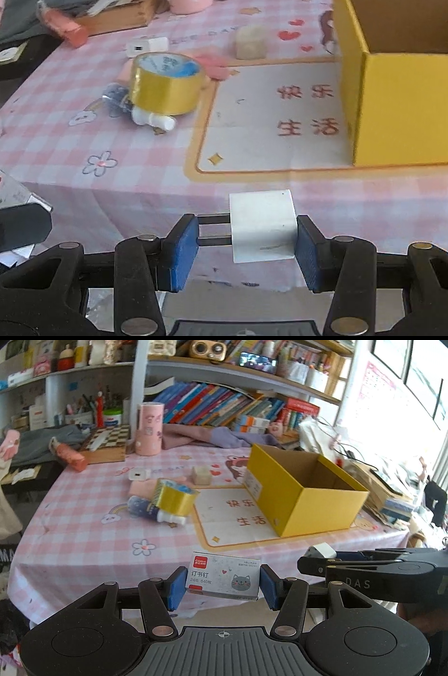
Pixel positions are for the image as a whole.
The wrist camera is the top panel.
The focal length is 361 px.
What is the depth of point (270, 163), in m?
0.327
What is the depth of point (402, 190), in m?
0.283
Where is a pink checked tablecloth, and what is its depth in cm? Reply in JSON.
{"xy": [73, 129], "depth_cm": 40.6}
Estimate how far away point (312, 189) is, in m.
0.298
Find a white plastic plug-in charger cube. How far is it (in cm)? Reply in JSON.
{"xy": [261, 231], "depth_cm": 12.5}
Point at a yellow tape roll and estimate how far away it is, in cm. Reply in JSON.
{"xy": [165, 84], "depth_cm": 35.0}
